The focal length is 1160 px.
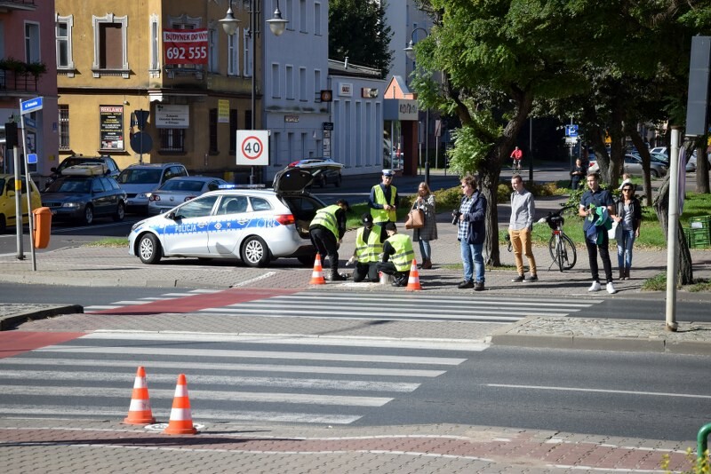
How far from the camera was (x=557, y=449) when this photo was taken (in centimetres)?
848

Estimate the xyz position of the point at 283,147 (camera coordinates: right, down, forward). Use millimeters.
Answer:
(-4286, -5350, 69375)

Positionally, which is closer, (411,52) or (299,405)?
(299,405)

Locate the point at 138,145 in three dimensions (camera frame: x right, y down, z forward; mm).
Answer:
(-8496, -3596, 45281)

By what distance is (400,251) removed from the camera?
67.7ft

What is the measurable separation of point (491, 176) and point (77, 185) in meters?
19.9

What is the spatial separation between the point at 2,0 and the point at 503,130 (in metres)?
30.6

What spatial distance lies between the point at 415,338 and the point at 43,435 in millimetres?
6306

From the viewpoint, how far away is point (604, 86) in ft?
128

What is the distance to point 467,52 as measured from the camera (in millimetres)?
20656

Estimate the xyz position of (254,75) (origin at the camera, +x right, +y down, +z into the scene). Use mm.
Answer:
(-2678, -4306, 30750)

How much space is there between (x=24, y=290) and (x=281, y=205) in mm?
5484

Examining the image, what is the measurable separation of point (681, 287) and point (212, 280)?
8.52 meters

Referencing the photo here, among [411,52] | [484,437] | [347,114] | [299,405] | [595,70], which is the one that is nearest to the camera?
[484,437]

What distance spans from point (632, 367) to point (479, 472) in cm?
540

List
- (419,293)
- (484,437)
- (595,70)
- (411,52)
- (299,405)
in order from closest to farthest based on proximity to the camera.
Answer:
(484,437) < (299,405) < (419,293) < (411,52) < (595,70)

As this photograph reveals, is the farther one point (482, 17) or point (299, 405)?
point (482, 17)

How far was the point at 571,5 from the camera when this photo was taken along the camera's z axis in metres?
18.7

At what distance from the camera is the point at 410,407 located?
412 inches

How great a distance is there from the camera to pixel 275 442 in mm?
8867

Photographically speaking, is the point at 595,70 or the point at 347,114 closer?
the point at 595,70

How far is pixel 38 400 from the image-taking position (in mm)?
10828

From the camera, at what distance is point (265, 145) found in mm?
27891
